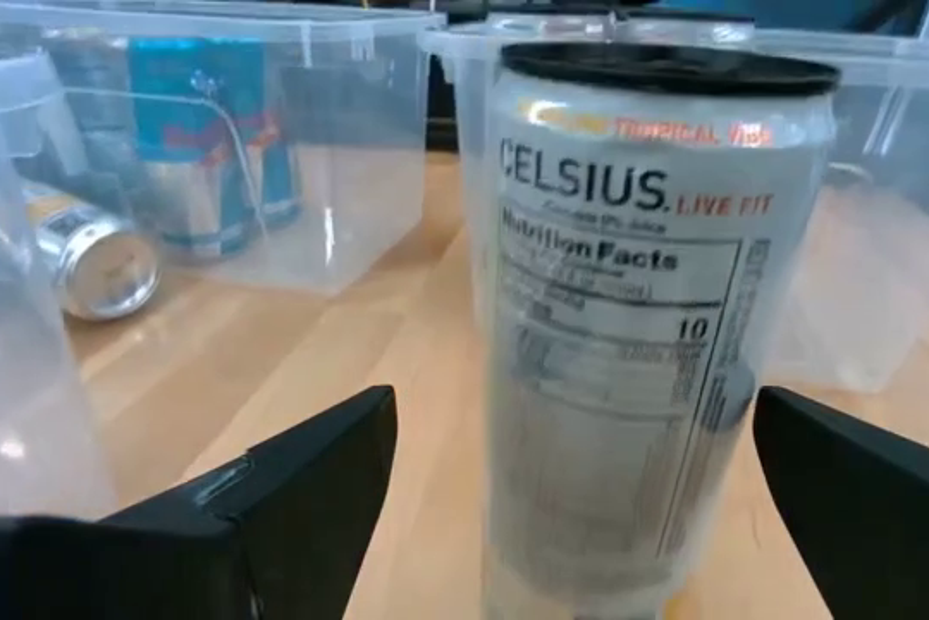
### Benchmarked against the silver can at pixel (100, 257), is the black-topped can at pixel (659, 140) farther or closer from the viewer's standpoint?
closer

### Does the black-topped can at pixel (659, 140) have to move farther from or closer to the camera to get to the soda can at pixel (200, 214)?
farther

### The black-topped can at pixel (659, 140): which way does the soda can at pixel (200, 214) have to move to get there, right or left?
right

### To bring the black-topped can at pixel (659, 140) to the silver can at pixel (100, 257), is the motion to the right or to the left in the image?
left

